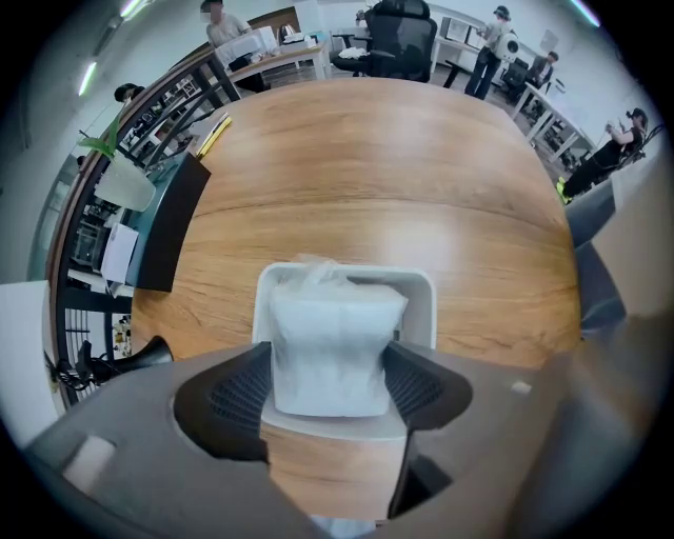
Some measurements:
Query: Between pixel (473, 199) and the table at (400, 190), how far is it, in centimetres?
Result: 11.5 centimetres.
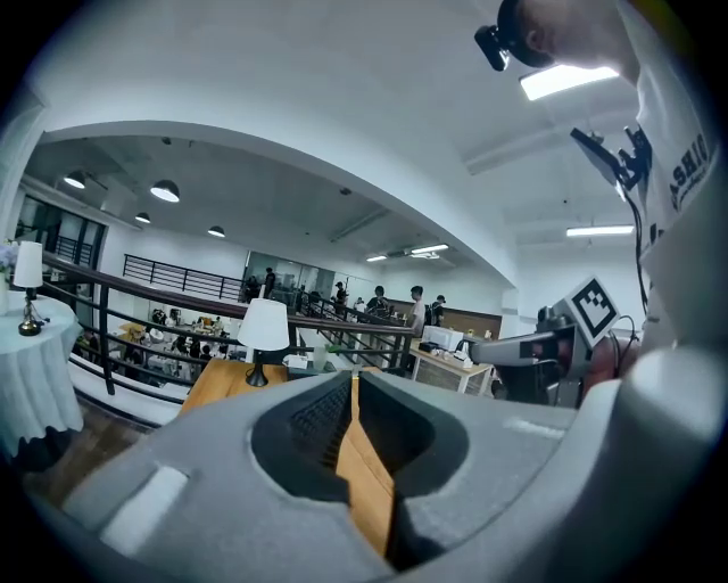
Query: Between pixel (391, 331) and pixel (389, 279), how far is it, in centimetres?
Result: 503.4 centimetres.
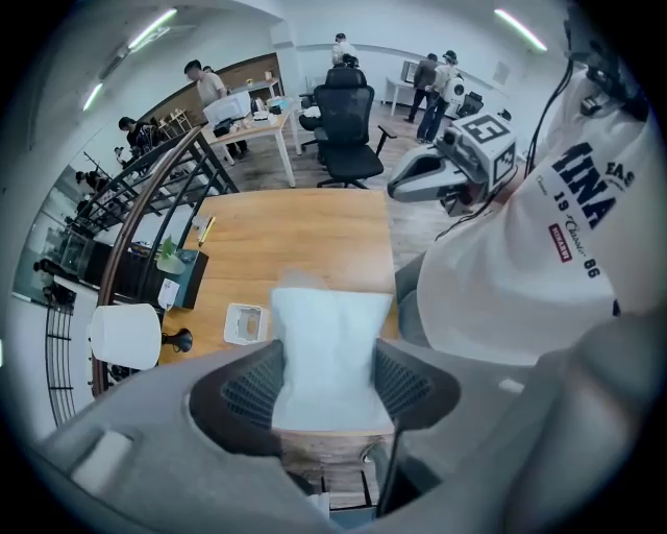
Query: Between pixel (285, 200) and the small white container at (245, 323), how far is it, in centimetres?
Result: 56.2 centimetres.
